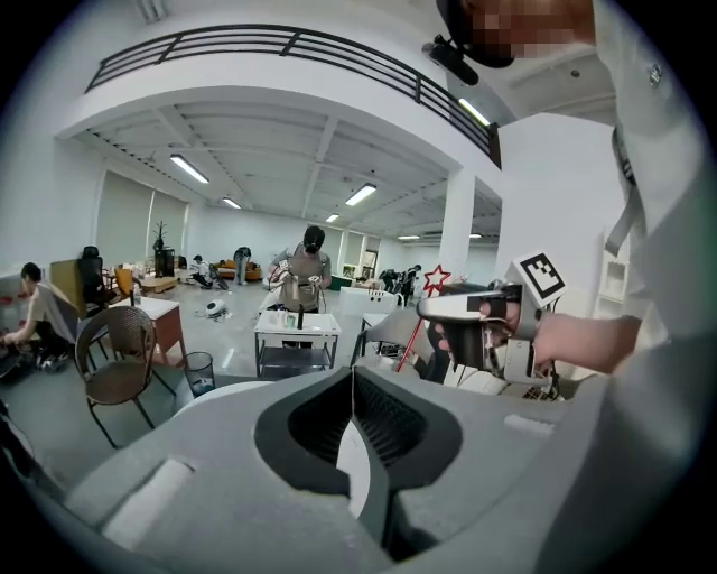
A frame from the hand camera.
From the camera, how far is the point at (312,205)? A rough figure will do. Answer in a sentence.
From the viewpoint of this photo, the point at (312,205) is 15 ft away.

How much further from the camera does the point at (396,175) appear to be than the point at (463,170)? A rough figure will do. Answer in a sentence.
In this image, the point at (396,175) is behind the point at (463,170) by roughly 3 ft.

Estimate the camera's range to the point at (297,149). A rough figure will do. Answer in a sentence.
The z-distance from the camera to the point at (297,149) is 7 ft.

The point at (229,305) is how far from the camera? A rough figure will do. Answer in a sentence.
The distance from the camera to the point at (229,305) is 10 ft.

